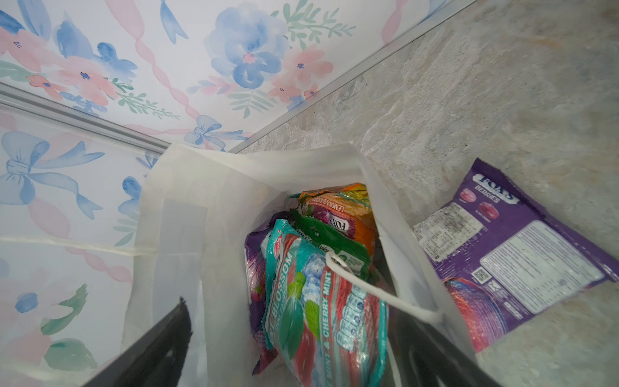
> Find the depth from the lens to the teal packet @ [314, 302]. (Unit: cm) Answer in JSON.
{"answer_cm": 16.3}
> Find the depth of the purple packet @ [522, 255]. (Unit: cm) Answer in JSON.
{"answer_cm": 20.3}
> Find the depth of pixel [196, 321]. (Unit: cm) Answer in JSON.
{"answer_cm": 17.3}
